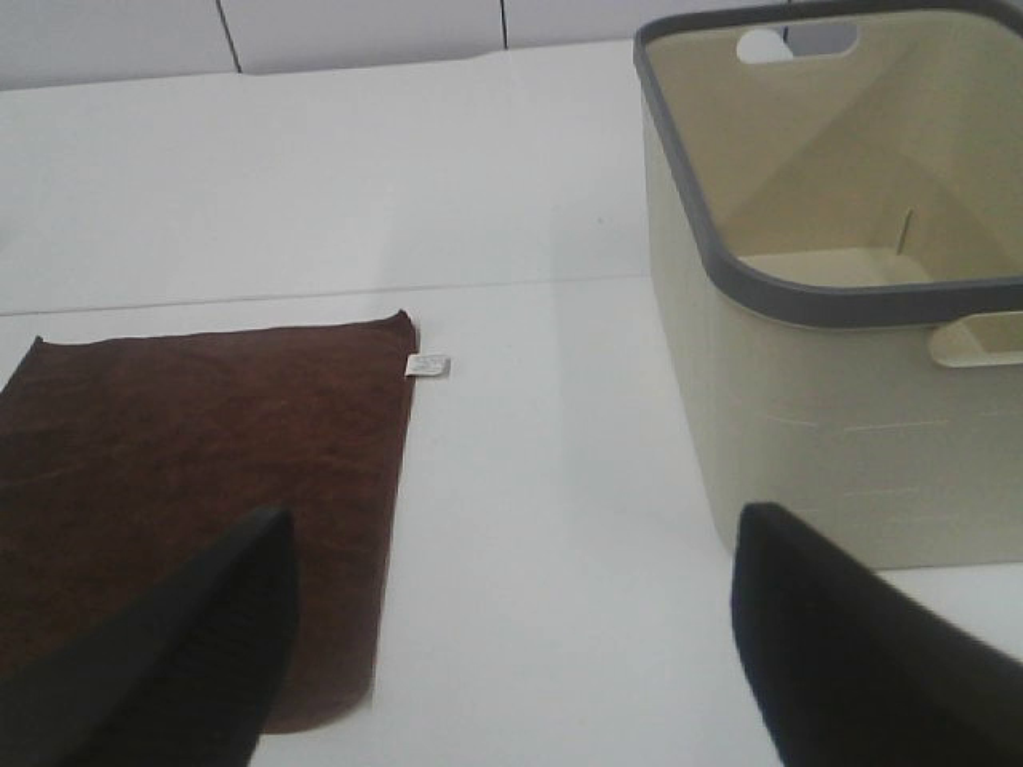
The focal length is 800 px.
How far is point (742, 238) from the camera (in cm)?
64.4
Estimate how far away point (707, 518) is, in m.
0.475
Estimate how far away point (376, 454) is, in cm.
52.6
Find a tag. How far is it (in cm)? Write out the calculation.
Pixel: (425, 368)
Endpoints: (406, 365), (448, 365)
Size in pixels = 448 - 406 = 42 px
Physical size ≈ 3.1 cm
Distance = focal length * physical size / size in pixels = 800 * 3.1 / 42 = 59.0 cm
